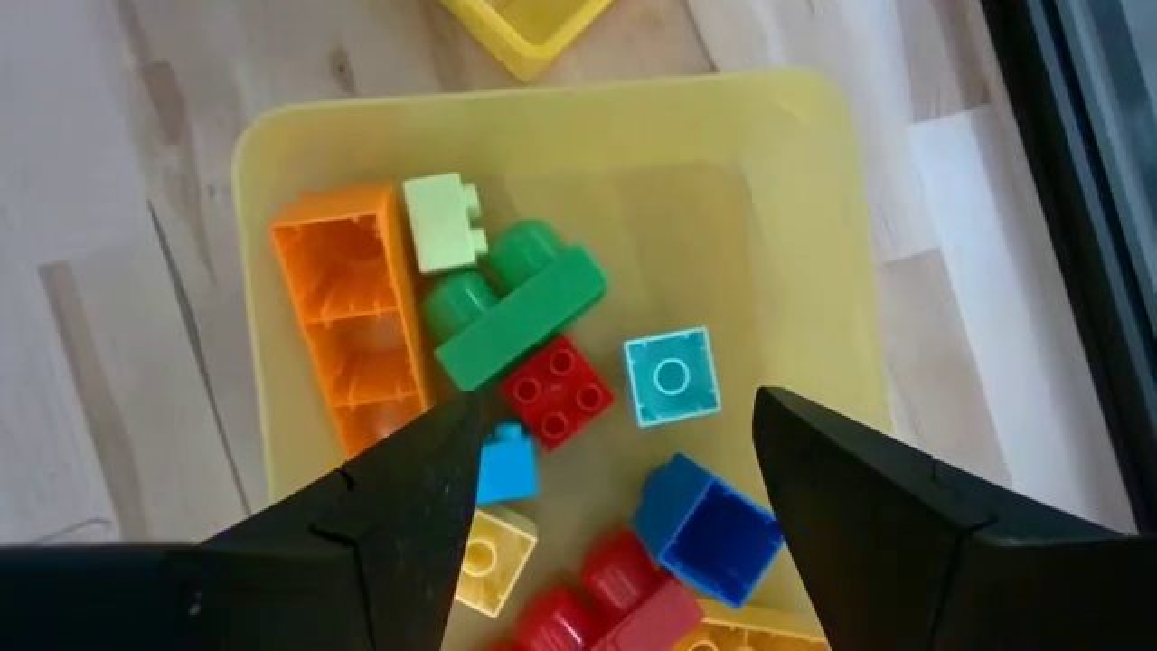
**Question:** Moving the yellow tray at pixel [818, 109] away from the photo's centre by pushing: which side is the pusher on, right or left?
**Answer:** left

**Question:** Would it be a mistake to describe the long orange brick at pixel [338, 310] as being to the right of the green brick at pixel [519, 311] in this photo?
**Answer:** yes

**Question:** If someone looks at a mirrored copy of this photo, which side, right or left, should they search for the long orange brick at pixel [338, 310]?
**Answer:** right

